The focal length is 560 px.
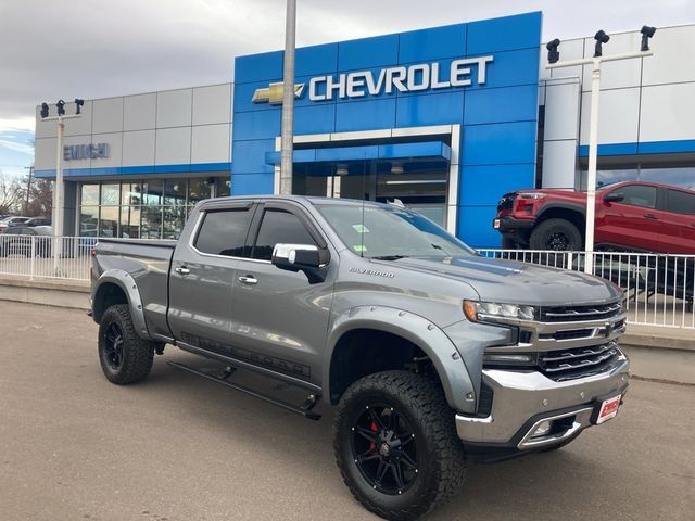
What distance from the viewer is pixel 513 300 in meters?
2.99

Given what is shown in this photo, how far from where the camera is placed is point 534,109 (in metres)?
14.6

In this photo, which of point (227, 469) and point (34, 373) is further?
point (34, 373)

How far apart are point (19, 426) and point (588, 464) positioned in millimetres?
4658

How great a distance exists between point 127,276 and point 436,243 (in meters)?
3.30

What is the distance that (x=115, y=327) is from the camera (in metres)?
6.03

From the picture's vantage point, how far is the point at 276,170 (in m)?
18.2

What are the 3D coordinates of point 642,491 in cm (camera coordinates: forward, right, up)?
(389, 206, -162)

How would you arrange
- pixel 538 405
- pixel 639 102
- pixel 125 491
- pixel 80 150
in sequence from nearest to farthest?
pixel 538 405 → pixel 125 491 → pixel 639 102 → pixel 80 150

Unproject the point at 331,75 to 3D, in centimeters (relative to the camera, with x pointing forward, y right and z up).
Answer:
(1730, -49, 577)

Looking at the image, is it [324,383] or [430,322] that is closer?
[430,322]

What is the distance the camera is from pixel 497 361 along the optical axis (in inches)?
117

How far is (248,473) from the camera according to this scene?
3908 millimetres

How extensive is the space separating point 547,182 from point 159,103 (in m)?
15.3

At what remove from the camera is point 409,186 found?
18.0 metres

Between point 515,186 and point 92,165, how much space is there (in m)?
18.3

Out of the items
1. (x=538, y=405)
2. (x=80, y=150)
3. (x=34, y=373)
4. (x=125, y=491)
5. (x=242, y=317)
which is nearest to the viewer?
(x=538, y=405)

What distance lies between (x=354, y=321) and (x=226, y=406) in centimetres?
255

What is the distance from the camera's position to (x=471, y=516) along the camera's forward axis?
3414mm

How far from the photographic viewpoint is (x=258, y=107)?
18594mm

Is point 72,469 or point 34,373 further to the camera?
point 34,373

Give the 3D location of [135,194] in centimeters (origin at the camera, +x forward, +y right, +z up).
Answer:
(2552, -976, 302)

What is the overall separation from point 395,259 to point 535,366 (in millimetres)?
1135
